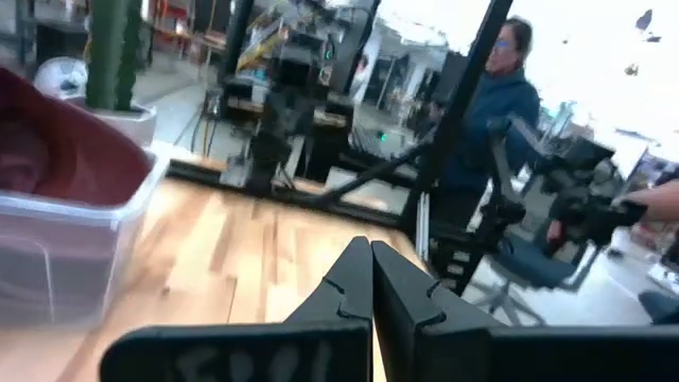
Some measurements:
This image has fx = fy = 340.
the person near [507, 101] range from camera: 130.8 cm
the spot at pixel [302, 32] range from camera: 53.5 cm
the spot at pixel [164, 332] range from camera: 3.6 cm
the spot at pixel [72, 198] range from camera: 36.3 cm
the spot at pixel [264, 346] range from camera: 3.6 cm
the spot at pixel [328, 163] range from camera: 103.3 cm
